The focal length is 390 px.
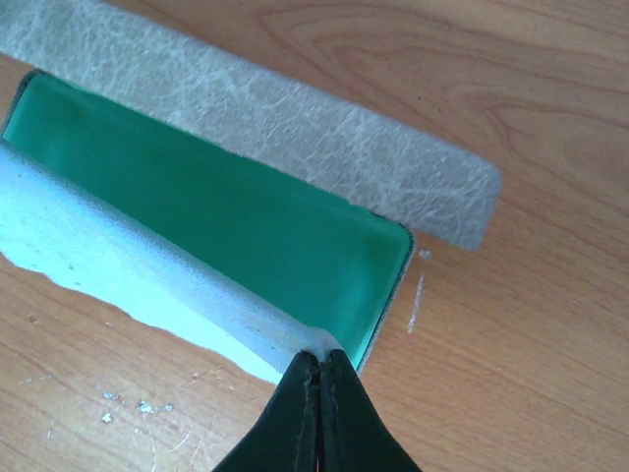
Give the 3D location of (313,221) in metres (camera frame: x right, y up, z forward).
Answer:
(0.000, 0.005, 0.152)

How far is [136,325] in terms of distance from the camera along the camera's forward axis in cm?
15.7

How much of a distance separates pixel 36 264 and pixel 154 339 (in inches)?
2.16

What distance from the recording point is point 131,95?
75 millimetres

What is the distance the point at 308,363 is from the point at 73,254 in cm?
10.1

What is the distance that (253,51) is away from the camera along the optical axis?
15.5 centimetres

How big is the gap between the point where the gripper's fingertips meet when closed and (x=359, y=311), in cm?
5.6

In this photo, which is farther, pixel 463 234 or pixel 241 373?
pixel 241 373

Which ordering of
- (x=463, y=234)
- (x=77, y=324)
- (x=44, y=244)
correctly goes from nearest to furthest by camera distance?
(x=463, y=234) → (x=44, y=244) → (x=77, y=324)

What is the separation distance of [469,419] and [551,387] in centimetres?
3.4

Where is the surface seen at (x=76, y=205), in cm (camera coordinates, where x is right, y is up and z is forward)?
(-7.0, 0.9, 11.2)

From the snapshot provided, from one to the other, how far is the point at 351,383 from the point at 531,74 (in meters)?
0.140

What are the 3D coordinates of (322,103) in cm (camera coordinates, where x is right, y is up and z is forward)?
(0.2, 2.4, 7.2)

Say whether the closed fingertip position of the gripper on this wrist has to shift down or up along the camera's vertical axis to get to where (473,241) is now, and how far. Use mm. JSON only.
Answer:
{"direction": "up", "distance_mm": 31}

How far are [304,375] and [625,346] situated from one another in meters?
0.137

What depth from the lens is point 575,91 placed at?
0.146 m

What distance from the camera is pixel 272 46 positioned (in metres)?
0.155

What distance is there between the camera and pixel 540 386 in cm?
14.6

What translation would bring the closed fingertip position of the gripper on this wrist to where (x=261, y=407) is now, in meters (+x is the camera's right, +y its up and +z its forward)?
(-0.022, -0.037, 0.058)

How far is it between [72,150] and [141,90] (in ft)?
0.358

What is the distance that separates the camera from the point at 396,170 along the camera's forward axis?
2.80 inches

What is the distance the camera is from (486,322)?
0.148 meters

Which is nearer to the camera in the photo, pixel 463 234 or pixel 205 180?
pixel 463 234

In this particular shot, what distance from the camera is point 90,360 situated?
0.522 feet

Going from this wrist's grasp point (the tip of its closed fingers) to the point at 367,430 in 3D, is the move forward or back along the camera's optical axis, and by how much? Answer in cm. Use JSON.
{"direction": "back", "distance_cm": 3.7}

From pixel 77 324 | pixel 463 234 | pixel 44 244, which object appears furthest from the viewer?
pixel 77 324
